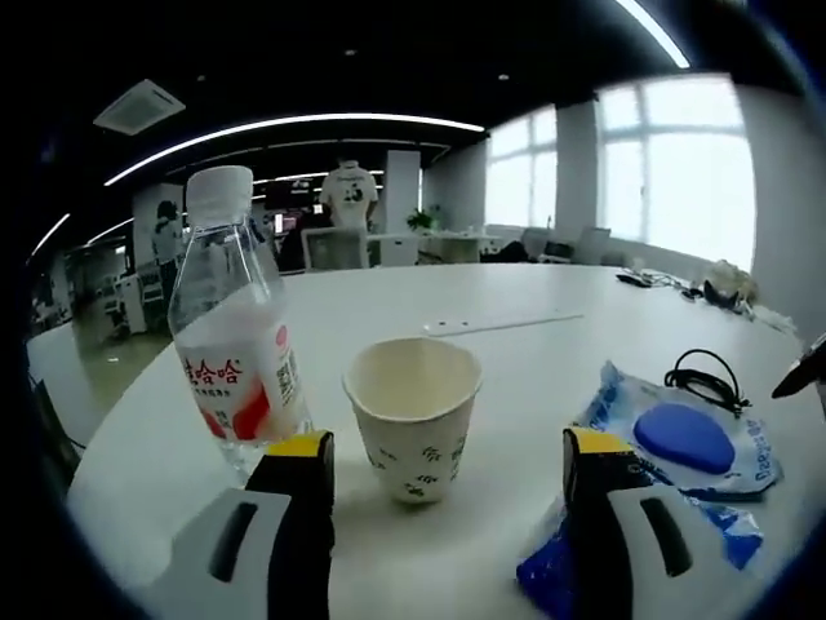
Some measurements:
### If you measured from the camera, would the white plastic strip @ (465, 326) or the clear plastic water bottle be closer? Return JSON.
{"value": "clear plastic water bottle"}

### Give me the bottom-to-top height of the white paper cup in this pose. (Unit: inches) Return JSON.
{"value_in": 3.2}

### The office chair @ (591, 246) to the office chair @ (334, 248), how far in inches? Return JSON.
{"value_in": 76.4}

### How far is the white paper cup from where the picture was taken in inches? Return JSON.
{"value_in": 6.1}

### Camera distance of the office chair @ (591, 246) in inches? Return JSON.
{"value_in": 75.1}

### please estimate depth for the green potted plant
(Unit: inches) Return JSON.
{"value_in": 137.9}

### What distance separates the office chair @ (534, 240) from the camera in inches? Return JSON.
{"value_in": 110.1}

